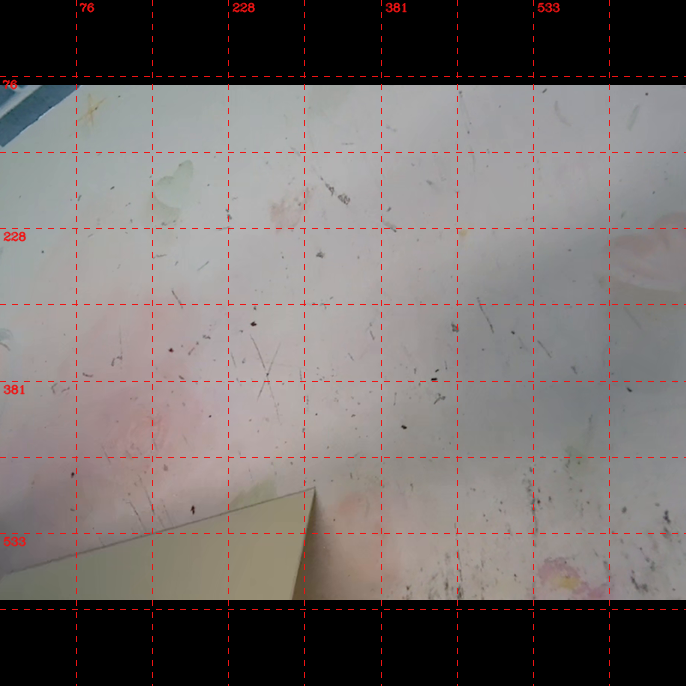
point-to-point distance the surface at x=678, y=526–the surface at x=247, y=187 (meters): 0.288
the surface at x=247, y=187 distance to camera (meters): 0.334
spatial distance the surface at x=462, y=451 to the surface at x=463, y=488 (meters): 0.015
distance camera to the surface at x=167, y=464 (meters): 0.295
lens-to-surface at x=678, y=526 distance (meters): 0.167
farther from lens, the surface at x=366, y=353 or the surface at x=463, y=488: surface at x=366, y=353
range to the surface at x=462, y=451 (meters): 0.215
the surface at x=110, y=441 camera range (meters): 0.324
